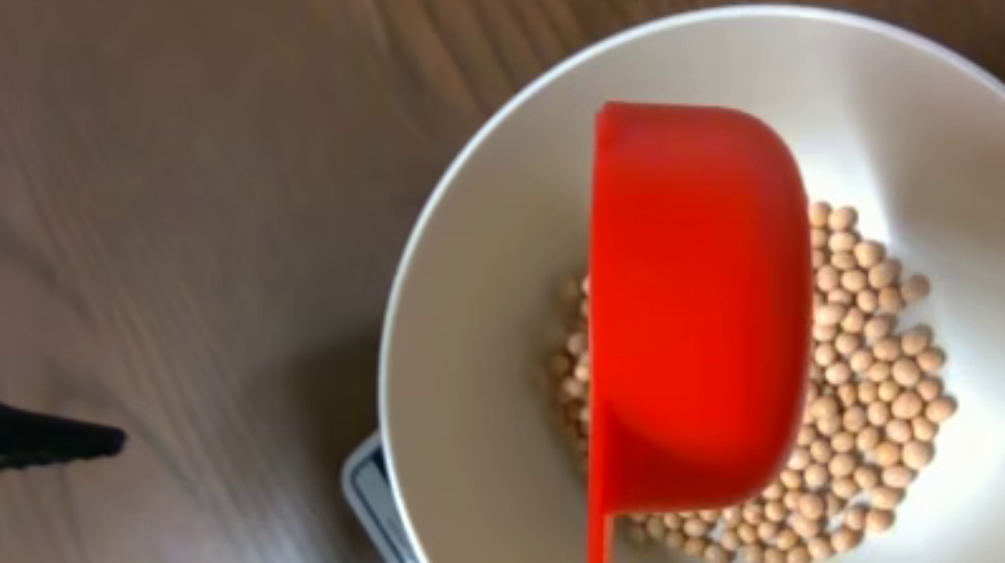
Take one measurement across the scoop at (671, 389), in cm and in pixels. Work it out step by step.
Physical size ≈ 2.6 cm
Edges: (591, 389), (803, 391)
Size in the image = sqrt((803 - 591)^2 + (391 - 389)^2) = 212 px
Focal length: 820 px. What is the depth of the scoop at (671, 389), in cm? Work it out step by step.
Distance = focal length * physical size / size in the image = 820 * 2.6 / 212 = 10.1 cm
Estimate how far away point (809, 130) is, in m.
0.210
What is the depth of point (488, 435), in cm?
23.2
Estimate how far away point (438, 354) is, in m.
0.215
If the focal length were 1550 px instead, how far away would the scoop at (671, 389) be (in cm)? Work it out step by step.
Distance = focal length * physical size / size in the image = 1550 * 2.6 / 212 = 19.0 cm
